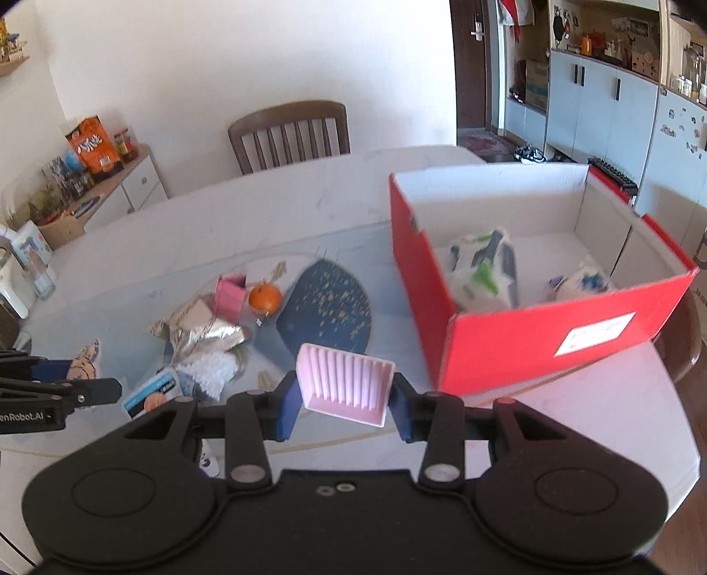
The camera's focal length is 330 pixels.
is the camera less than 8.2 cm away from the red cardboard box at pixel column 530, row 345 No.
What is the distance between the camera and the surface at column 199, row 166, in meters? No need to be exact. 1.13 m.
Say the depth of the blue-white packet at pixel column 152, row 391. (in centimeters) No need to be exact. 26 cm.
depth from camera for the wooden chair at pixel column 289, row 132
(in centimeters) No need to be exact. 109 cm.
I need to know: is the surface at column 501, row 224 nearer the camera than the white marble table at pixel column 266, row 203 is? Yes.
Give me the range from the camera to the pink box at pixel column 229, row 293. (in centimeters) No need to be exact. 32 cm.
